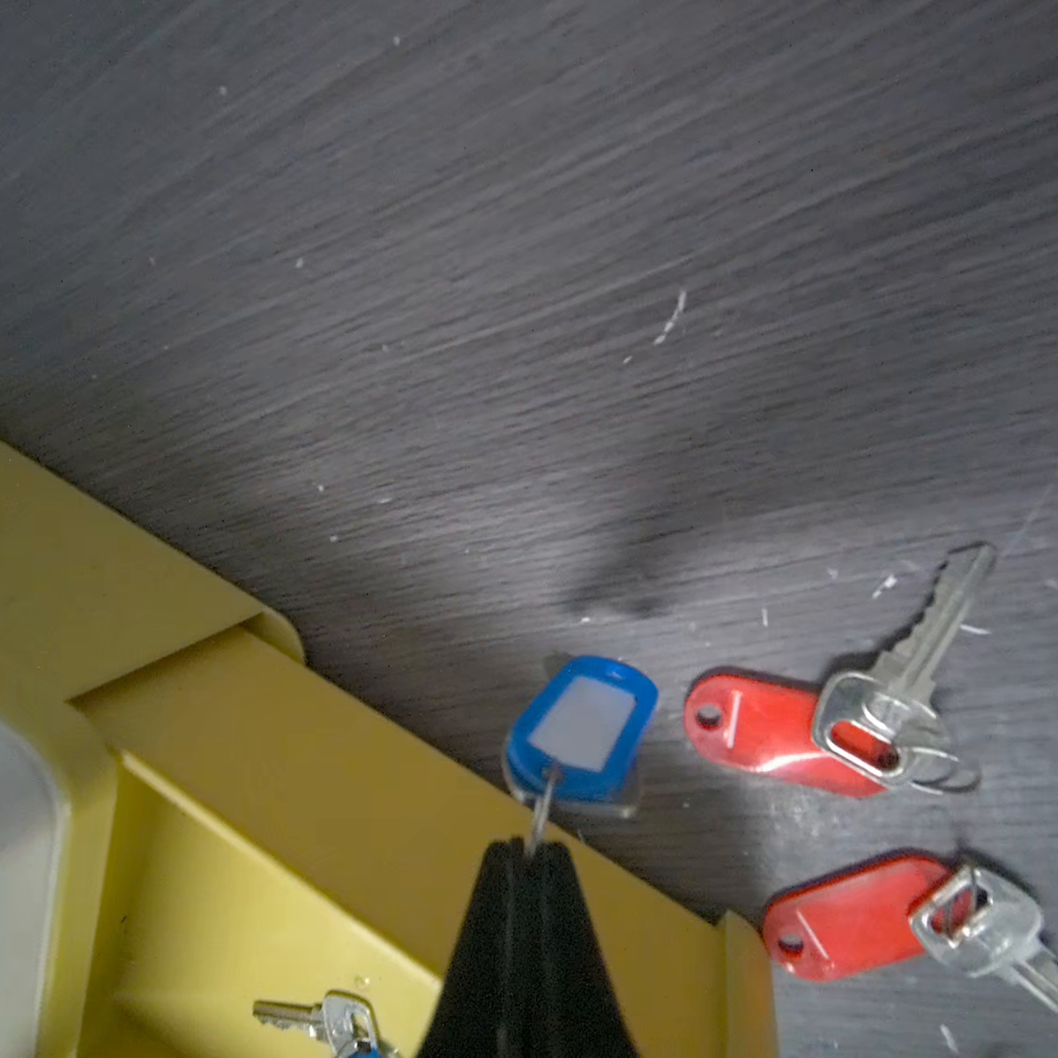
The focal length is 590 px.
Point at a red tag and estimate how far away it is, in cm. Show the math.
Pixel: (748, 718)
Opposite edges: (777, 777), (799, 688)
Size in the image = √((799 - 777)² + (777 - 688)²) = 92 px
True size ≈ 2.2 cm
Depth = focal length · true size / size in the image = 590 · 2.2 / 92 = 14.1 cm
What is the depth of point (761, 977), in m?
0.146
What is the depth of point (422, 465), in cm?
16.3
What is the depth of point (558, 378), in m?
0.146
